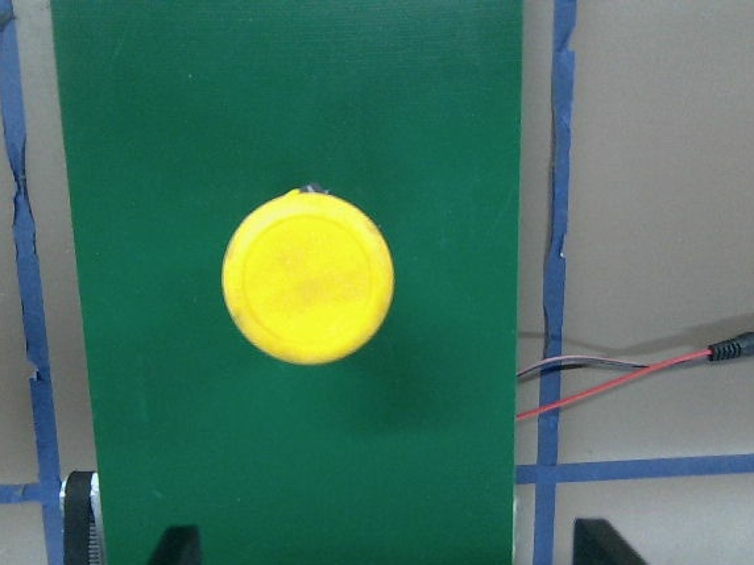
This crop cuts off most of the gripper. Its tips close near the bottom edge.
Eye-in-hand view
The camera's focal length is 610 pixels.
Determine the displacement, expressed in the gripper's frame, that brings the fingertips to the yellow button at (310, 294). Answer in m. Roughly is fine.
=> left 0.02m, up 0.06m, forward 0.01m
